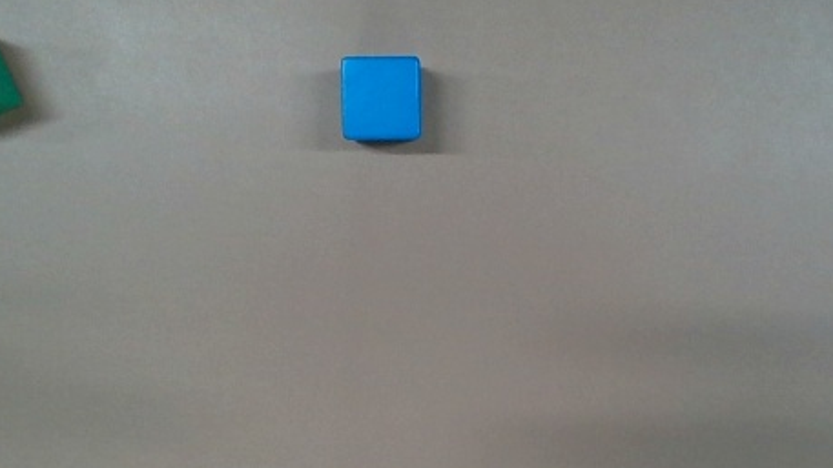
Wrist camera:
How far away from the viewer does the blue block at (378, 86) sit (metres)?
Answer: About 0.436 m.
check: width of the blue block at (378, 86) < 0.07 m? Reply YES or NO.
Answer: YES.
